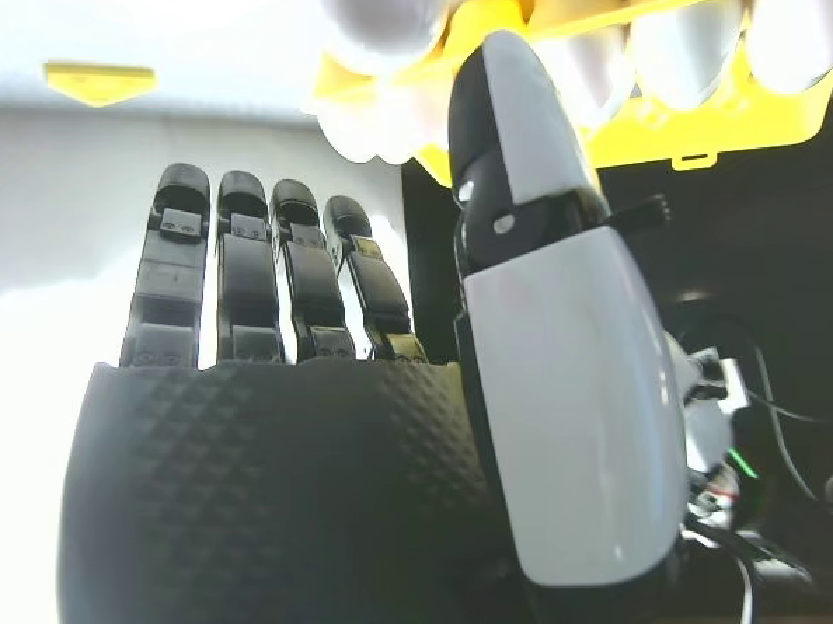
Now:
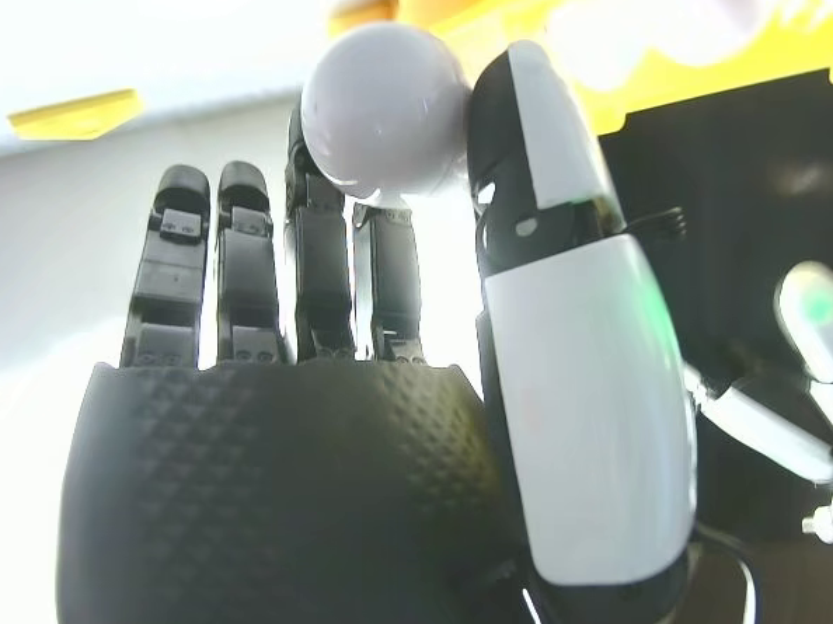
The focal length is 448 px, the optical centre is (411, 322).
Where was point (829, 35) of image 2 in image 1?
[666, 133]
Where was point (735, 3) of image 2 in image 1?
[592, 80]
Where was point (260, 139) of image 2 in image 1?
[233, 150]
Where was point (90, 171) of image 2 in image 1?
[74, 141]
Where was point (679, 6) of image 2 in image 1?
[560, 77]
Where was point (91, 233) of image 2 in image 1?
[62, 195]
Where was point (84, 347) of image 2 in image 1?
[29, 297]
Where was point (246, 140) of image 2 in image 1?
[220, 148]
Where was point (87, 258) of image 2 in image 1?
[52, 216]
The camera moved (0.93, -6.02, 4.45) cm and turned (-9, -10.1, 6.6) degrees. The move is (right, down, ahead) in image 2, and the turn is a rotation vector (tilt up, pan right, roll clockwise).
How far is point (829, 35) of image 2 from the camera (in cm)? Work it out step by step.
Match in image 1: (666, 133)
Lens distortion: too large to triangulate
Depth by eye ≈ 19.3 cm
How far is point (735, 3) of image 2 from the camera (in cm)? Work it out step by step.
Match in image 1: (592, 80)
Lens distortion: too large to triangulate
Depth by eye ≈ 11.5 cm
